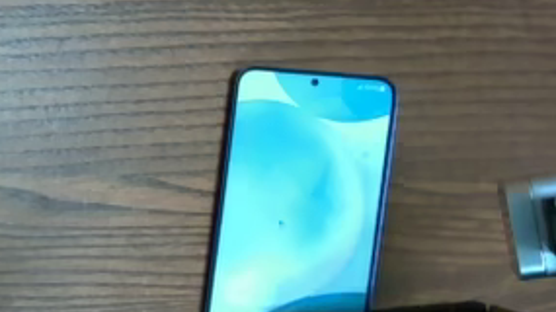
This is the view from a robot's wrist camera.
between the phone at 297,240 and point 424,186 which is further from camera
point 424,186
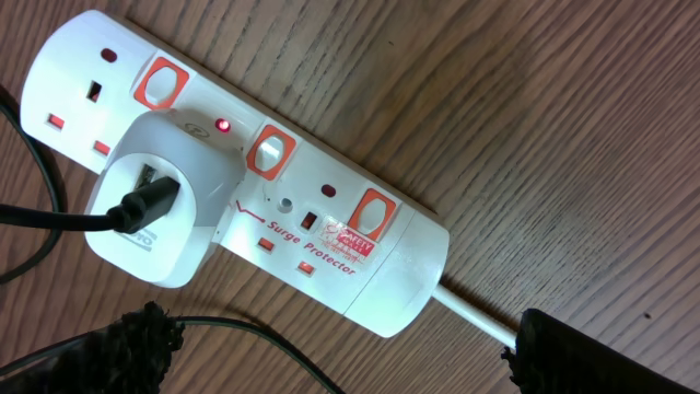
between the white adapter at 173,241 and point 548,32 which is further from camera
point 548,32
